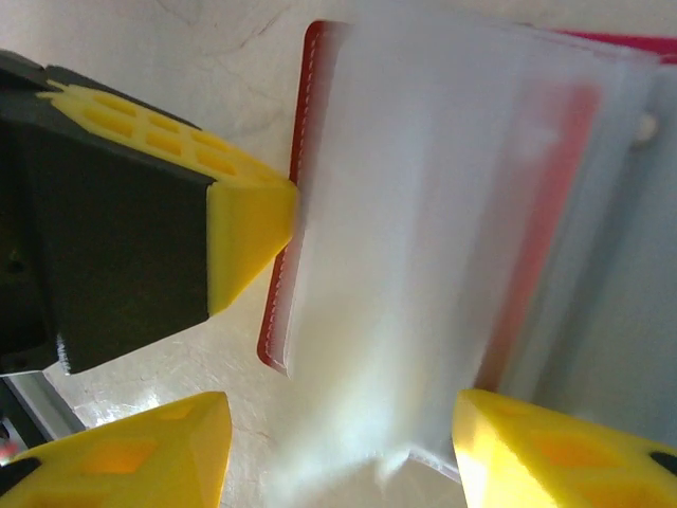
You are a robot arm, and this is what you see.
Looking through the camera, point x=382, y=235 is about 11cm away.
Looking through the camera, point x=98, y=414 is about 23cm away.
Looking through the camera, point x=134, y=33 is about 16cm away.
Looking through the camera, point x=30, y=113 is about 7cm away.
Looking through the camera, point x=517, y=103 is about 9cm away.
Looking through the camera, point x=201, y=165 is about 9cm away.
